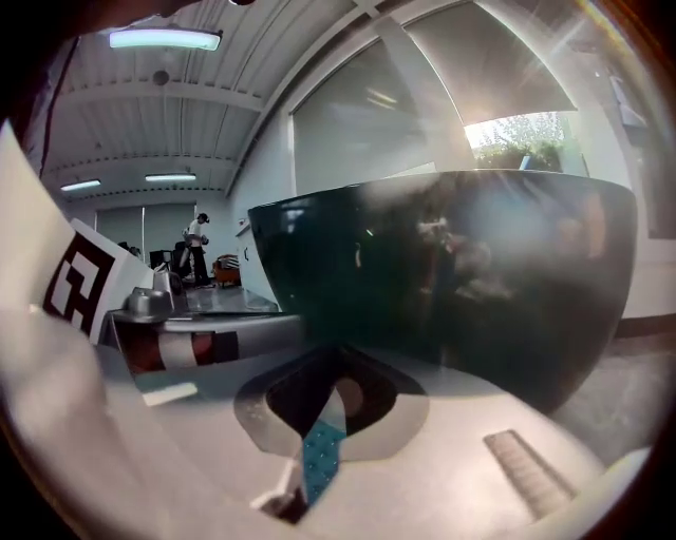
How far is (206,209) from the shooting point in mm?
3879

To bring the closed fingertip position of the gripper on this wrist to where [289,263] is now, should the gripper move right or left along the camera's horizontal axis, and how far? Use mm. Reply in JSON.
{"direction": "left", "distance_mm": 97}

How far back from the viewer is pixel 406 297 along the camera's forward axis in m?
0.218

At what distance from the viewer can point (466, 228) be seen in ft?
0.537

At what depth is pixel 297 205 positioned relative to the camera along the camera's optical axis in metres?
0.295

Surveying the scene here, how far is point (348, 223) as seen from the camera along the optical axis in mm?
226

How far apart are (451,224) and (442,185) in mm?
51

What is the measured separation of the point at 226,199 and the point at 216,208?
422 mm

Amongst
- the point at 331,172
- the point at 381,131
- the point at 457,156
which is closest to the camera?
the point at 457,156

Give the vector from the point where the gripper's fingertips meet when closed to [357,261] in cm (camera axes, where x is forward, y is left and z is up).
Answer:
(12.8, -3.6, 5.8)

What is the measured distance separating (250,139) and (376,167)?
272.4cm

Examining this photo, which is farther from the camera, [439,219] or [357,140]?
[357,140]

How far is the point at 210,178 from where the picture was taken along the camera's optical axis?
3352mm

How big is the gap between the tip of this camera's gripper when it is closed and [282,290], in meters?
0.319

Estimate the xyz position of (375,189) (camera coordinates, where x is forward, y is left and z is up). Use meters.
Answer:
(0.211, -0.054, 0.107)

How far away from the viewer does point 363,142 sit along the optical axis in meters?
1.082

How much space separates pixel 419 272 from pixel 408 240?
1.81 inches

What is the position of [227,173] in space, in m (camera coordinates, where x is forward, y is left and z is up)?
(3.372, 2.893, 2.401)

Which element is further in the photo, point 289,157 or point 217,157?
point 217,157

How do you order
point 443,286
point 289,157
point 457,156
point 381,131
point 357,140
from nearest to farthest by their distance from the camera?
1. point 443,286
2. point 457,156
3. point 381,131
4. point 357,140
5. point 289,157

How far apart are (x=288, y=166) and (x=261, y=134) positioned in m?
1.329

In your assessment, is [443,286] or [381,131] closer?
[443,286]

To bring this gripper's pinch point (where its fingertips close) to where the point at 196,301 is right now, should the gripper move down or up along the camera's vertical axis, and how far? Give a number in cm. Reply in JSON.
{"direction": "down", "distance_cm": 43.8}

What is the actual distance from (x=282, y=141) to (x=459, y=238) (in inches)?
91.24

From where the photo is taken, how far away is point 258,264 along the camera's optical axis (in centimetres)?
116.7

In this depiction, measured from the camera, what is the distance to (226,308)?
1432 mm

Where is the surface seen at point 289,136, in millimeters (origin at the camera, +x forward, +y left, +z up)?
(1751, 638, 1716)
